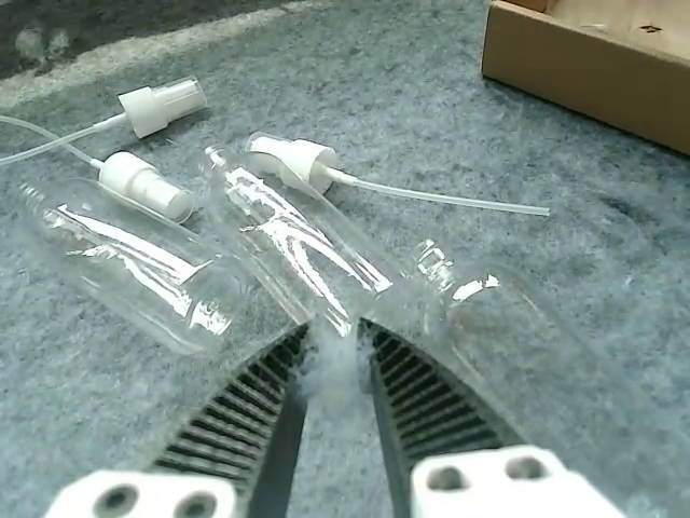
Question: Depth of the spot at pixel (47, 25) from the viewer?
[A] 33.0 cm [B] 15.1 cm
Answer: [A]

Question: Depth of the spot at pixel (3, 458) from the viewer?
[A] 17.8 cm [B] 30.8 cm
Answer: [A]

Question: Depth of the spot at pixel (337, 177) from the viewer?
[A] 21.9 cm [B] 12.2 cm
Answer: [A]

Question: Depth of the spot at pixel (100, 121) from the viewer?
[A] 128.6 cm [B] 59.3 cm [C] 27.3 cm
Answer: [C]

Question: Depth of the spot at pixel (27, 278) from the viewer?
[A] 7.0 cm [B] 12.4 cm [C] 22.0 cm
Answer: [C]

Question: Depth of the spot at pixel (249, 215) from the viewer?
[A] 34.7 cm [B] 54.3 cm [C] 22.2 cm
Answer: [C]

